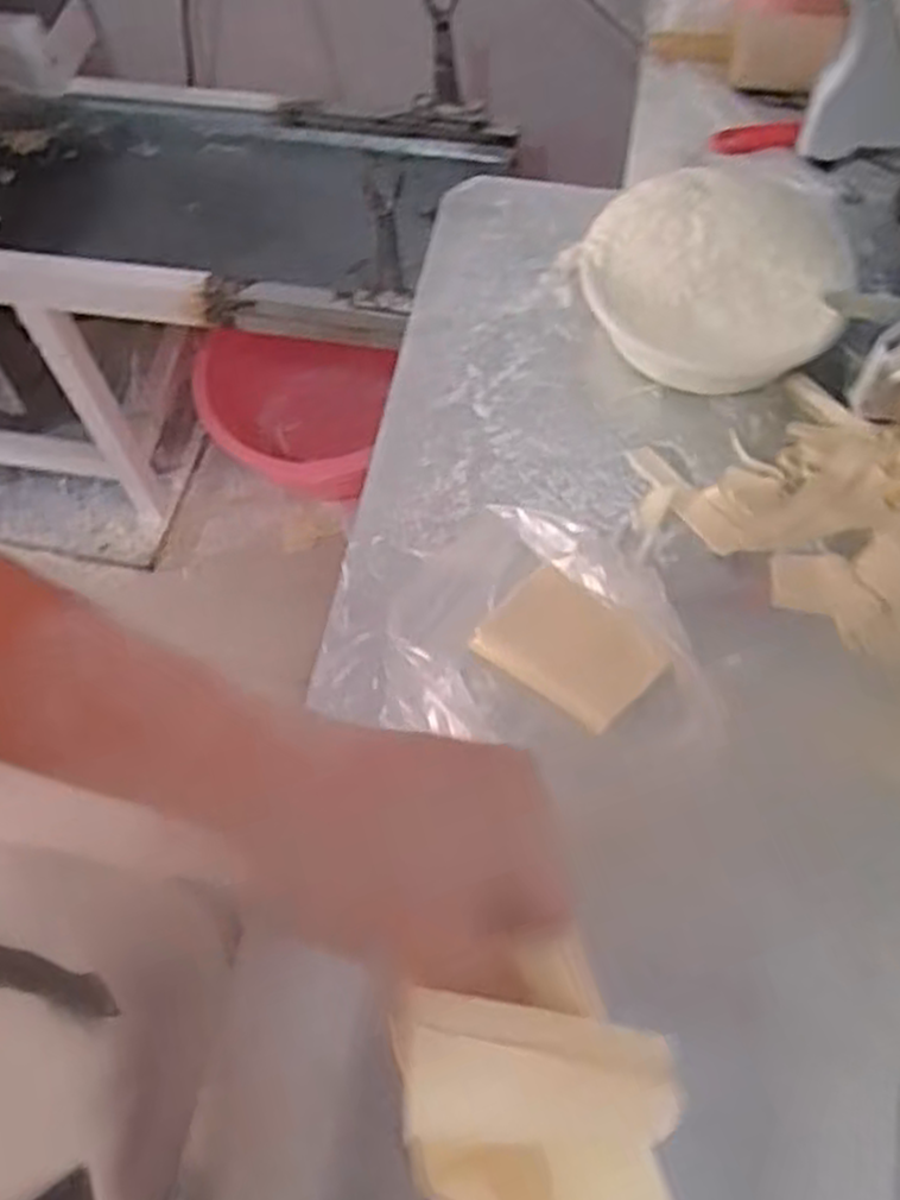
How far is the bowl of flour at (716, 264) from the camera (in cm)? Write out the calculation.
Edge pixels: (578, 278), (856, 278)
Physical size ~ 20.6 cm
Size in the image = 856 - 578 = 278 px
Focal length ~ 940 px
Depth = focal length * physical size / size in the image = 940 * 20.6 / 278 = 69.7 cm
